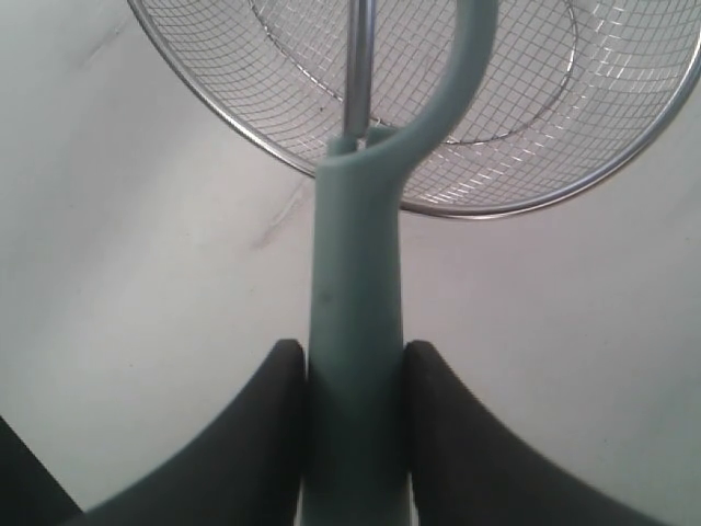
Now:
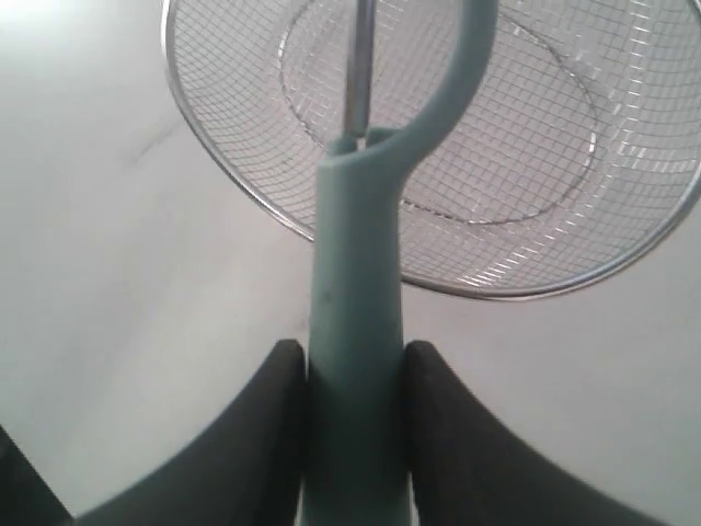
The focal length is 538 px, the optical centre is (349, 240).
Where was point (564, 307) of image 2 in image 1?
[526, 232]
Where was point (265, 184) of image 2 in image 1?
[221, 86]
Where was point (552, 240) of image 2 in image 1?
[519, 162]
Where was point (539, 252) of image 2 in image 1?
[504, 173]
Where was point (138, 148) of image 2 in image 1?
[84, 44]
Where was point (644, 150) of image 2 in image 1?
[622, 70]
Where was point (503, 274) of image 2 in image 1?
[465, 194]
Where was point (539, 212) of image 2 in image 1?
[509, 132]
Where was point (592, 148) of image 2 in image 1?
[569, 67]
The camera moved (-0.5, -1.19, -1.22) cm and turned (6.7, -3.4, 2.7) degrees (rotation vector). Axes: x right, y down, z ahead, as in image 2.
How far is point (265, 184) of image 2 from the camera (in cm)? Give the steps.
Same point in image 1: (221, 86)
Lens distortion: small
Corrected for the turn = (221, 86) rotated by (-6.7, 3.4, -2.7) degrees = (252, 159)
Parallax in y = 159 − 184 = -25 px
Pixels from centre = 159 − 240 = -81 px
Depth = (focal length × move down − pixels from centre × move ahead) / parallax = (538 × (-1.19) − (-81) × (-1.22)) / (-25) = (-640.22 − 98.82) / (-25) = -739.04 / (-25) = 29.6 cm
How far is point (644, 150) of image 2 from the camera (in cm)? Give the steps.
Same point in image 1: (622, 70)
Lens distortion: small
Corrected for the turn = (622, 70) rotated by (-6.7, 3.4, -2.7) degrees = (647, 120)
Parallax in y = 120 − 150 = -30 px
Pixels from centre = 120 − 240 = -120 px
Depth = (focal length × move down − pixels from centre × move ahead) / parallax = (538 × (-1.19) − (-120) × (-1.22)) / (-30) = (-640.22 − 146.4) / (-30) = -786.62 / (-30) = 26.2 cm
